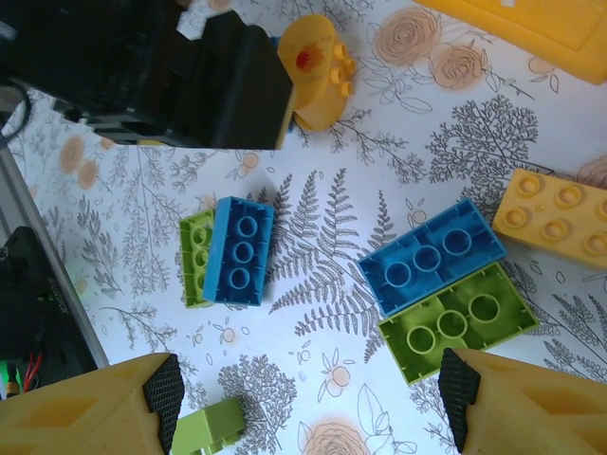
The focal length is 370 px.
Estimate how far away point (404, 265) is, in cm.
18.3
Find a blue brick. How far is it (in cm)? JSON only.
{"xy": [431, 256], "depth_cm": 18.2}
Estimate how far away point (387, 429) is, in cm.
19.3
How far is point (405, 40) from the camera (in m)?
0.230
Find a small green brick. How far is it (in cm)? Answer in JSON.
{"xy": [209, 427], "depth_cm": 20.5}
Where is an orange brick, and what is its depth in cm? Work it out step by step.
Location: (556, 218)
Edges: (547, 250), (570, 181)
Apparent size = √((570 - 547)² + (250 - 181)²) = 73 px
True size ≈ 3.1 cm
Depth = focal length · true size / apparent size = 370 · 3.1 / 73 = 15.7 cm
